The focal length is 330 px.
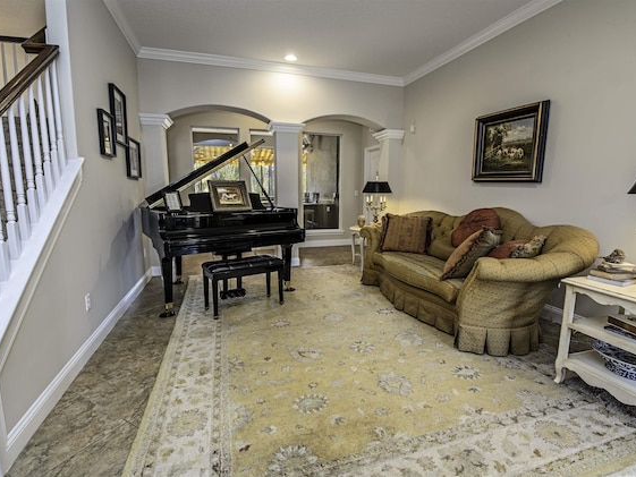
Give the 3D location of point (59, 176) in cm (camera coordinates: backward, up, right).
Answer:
(-214, 40, -166)

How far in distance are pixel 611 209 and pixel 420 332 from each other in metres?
1.79

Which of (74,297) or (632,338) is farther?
(74,297)

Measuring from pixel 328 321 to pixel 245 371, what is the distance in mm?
1035

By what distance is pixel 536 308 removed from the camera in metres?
2.50

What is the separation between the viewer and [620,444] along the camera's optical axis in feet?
5.37

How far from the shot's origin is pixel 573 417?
1.83m

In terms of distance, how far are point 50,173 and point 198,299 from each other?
1984mm

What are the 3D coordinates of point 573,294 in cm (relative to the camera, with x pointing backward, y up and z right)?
(-209, -35, 159)

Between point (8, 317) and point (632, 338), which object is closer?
point (8, 317)

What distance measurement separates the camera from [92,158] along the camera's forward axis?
261 cm

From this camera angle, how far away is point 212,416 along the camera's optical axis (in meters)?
1.81

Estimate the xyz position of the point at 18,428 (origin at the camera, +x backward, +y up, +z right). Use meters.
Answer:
(-1.56, -0.89, -1.41)

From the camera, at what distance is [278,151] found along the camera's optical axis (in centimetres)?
491

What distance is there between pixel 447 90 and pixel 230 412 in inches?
175

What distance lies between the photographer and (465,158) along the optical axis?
411 centimetres

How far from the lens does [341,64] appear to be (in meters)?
4.64

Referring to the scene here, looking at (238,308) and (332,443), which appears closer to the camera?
(332,443)

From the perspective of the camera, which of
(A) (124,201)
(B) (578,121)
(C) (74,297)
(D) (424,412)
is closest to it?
(D) (424,412)

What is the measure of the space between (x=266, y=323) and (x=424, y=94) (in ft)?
12.9

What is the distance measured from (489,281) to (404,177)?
3.32 m

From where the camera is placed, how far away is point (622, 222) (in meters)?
2.57

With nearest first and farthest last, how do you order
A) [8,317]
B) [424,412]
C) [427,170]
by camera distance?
[8,317]
[424,412]
[427,170]
